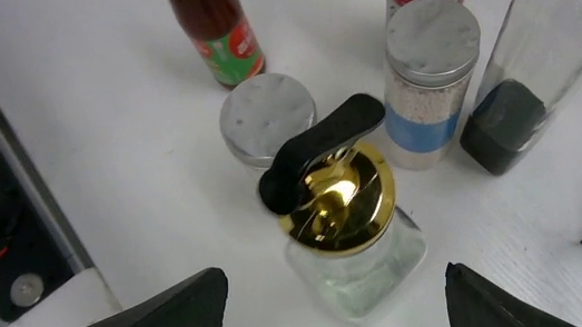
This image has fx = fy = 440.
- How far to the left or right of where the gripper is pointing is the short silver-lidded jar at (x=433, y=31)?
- Right by 5.6 centimetres.
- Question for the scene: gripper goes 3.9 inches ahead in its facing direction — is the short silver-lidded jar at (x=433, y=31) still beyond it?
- Yes.
